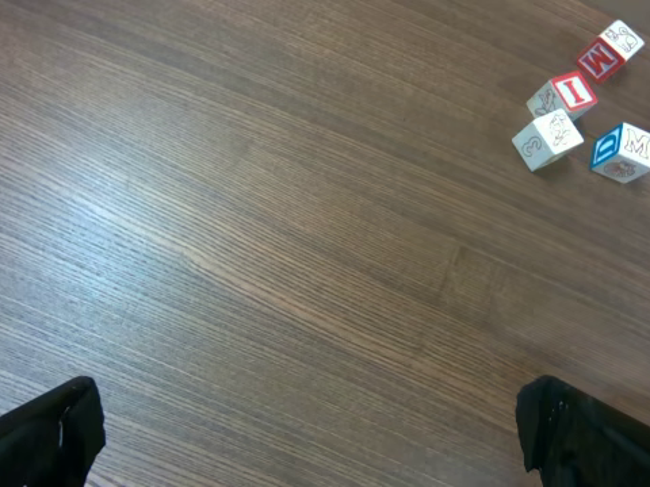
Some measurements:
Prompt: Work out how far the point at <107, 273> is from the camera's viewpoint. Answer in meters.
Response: Looks like 0.267 m.

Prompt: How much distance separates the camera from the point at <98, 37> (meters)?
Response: About 0.315 m from the camera.

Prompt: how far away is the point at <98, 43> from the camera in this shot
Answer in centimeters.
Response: Roughly 31.4 cm.

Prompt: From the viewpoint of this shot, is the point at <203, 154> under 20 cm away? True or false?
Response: False.

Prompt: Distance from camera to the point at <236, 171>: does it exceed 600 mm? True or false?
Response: False.

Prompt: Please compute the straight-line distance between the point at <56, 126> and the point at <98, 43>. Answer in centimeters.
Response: Around 7.2 cm.

